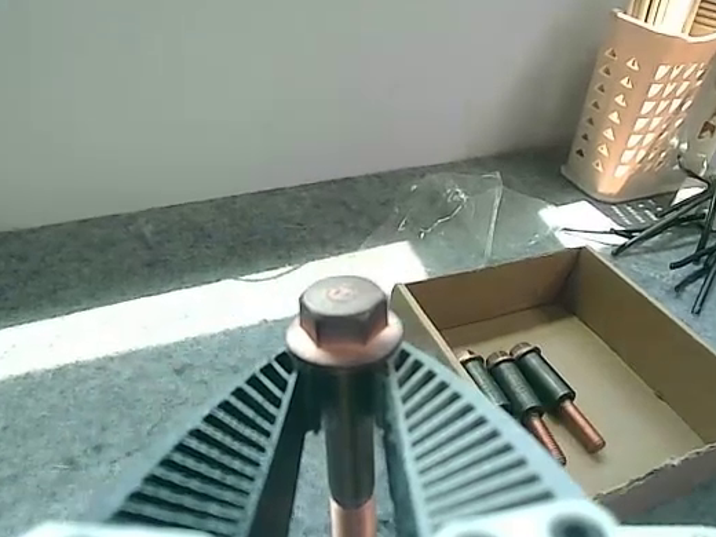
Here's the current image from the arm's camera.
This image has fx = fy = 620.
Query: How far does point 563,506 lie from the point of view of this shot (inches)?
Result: 3.2 inches
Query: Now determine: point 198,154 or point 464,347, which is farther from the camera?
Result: Point 198,154
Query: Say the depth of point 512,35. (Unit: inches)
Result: 22.0 inches
